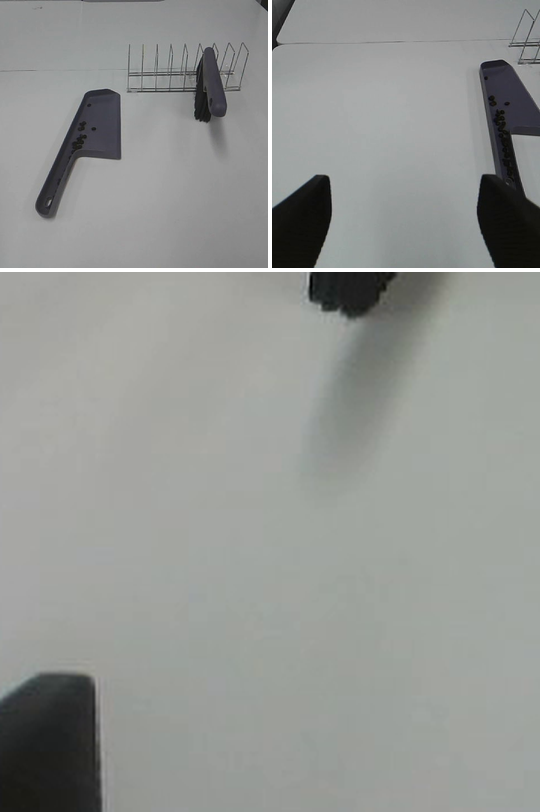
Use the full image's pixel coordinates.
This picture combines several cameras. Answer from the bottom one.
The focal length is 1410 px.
From the point at (308,729), how far is the point at (366,603), in millimetres? No need to be exact.
Answer:
roughly 54 mm
depth from camera for the point at (534,375)
Use millimetres. No need to be exact.
Answer:
557 mm.
What's the spatial distance between the point at (191,645) and the point at (534,375), in millimetres? No need to be exact.
Answer:
Roughly 185 mm.
Checking: how far is the point at (308,729) from my camera right now, in millimetres? No need to be exact.
Answer:
Roughly 444 mm.
What distance separates the point at (303,533) from the camera, in millimetres? No need to be exact.
Answer:
The point at (303,533) sits about 502 mm away.
In three-dimensional space, how far apart are the point at (464,519) and the point at (54,561), in millimetres? No need to be exact.
Answer:
Somewhere around 142 mm.
Distance of the point at (464,519) from the lens, in millimetres? No need to be exact.
Answer:
It's roughly 502 mm from the lens.
